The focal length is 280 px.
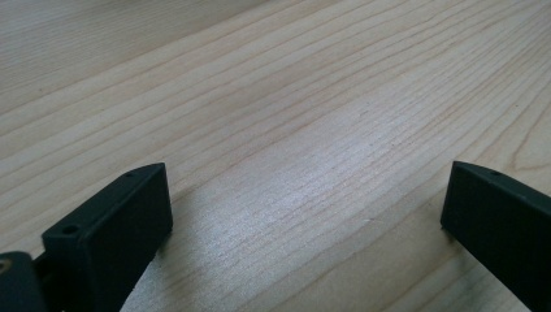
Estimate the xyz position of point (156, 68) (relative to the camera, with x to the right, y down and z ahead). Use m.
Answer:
(-0.066, -0.049, 0.156)

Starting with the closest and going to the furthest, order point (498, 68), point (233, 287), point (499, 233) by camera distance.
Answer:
point (499, 233), point (233, 287), point (498, 68)

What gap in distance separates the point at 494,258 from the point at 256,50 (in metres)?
0.141

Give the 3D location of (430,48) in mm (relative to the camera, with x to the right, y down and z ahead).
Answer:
(87, -61, 158)

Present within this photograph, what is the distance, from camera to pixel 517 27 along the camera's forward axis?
16.4cm

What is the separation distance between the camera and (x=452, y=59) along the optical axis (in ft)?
0.505

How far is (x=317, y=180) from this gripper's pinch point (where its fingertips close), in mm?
13

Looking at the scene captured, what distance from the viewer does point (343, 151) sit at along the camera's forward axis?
12.9cm

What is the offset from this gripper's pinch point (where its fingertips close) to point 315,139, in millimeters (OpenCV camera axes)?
(9, -15, 18)

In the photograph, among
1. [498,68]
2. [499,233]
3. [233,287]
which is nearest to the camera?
[499,233]

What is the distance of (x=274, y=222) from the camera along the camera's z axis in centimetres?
11.5

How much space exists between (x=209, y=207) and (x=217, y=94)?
6.0cm

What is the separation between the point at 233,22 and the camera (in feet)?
0.565

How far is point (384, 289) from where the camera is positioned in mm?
102

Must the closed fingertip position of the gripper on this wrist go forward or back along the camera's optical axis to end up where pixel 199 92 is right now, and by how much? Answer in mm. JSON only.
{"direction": "forward", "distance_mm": 33}

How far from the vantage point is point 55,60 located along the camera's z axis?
0.531 ft

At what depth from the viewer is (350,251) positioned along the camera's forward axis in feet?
0.357

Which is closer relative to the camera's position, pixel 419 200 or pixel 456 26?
pixel 419 200

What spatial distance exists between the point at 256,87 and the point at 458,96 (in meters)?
0.102

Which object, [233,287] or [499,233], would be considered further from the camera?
[233,287]

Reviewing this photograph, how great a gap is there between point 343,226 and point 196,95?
96 mm

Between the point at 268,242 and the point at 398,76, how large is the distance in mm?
108

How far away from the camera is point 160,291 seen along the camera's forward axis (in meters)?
0.088

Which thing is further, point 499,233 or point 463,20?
point 463,20

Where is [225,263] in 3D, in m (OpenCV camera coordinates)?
(-0.019, 0.041, 0.108)

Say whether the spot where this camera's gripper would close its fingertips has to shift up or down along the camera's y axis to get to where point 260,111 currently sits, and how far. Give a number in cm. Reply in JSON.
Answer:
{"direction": "up", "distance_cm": 3.0}
